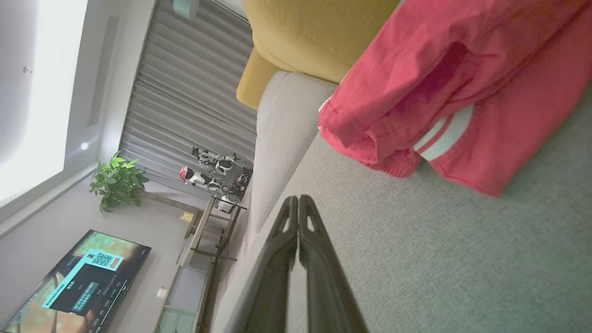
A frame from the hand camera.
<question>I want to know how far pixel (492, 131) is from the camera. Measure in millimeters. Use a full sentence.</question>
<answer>From the viewpoint of this photo, pixel (492, 131) is 129 millimeters away.</answer>
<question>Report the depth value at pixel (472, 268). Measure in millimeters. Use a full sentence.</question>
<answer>Pixel (472, 268) has a depth from the camera of 132 millimeters.</answer>
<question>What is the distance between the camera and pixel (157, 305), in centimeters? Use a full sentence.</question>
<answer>The camera is separated from pixel (157, 305) by 230.9 centimeters.</answer>
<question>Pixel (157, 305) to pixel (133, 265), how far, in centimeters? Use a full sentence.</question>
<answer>The 3D distance between pixel (157, 305) and pixel (133, 265) comes to 56.6 centimeters.</answer>
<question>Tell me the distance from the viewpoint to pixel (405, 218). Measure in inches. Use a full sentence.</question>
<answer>The camera is separated from pixel (405, 218) by 7.1 inches.</answer>
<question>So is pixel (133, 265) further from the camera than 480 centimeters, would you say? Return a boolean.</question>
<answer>False</answer>
